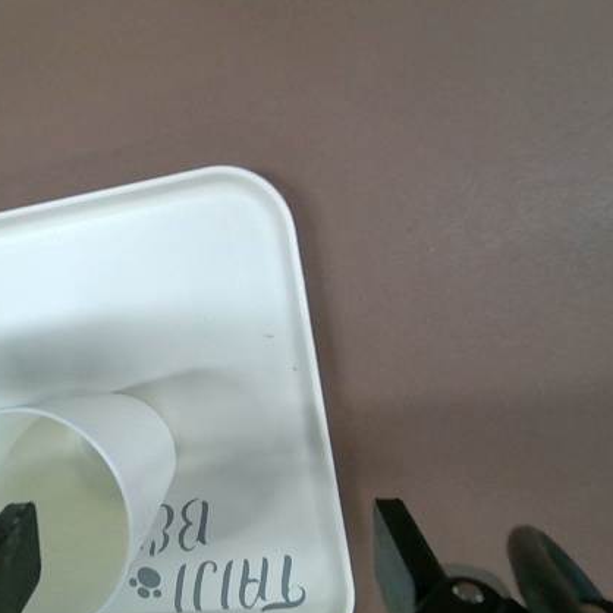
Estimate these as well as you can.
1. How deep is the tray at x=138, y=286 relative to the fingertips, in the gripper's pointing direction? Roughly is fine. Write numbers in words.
One hundred ten millimetres
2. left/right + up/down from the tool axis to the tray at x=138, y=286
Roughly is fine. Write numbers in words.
Thirty-seven millimetres to the left; fifty-five millimetres up
